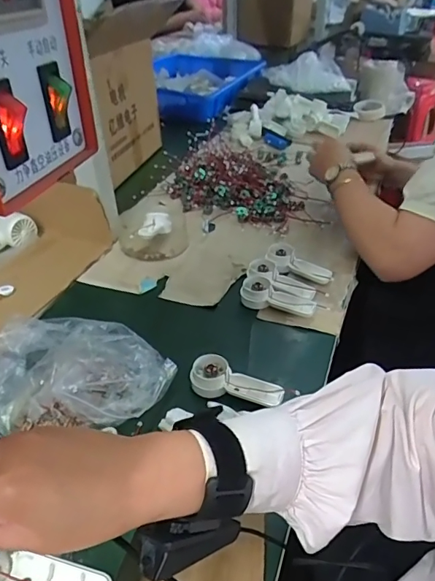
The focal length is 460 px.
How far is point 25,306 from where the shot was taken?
0.709 meters

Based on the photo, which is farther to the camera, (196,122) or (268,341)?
(196,122)

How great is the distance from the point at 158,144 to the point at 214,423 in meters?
1.029

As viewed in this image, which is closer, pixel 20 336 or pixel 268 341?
pixel 20 336

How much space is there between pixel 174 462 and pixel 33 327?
0.357 meters

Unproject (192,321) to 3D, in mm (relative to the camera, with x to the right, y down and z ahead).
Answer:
(-35, 45, 653)

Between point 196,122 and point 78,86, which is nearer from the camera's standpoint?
point 78,86

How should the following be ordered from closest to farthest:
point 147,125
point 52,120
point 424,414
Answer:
1. point 52,120
2. point 424,414
3. point 147,125

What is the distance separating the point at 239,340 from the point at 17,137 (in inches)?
18.18

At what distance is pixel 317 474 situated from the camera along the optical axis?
0.293 m

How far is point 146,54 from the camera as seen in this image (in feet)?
3.463

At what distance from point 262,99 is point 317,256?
2.977 feet

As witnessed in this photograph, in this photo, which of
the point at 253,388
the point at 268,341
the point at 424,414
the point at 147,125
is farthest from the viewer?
the point at 147,125

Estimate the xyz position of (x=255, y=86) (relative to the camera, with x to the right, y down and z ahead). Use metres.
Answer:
(0.125, -0.643, 1.527)

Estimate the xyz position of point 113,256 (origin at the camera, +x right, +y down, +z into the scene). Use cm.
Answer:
(-16.7, -5.3, 76.4)

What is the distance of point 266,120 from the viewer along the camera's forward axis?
4.279 feet

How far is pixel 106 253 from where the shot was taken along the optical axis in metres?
0.764

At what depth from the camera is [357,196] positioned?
760 mm

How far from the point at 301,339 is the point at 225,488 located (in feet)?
1.198

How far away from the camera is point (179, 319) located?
65.7cm

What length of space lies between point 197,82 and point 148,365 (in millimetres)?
1237

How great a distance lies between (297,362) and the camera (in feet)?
1.959

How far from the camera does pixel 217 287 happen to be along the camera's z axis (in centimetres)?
69.1
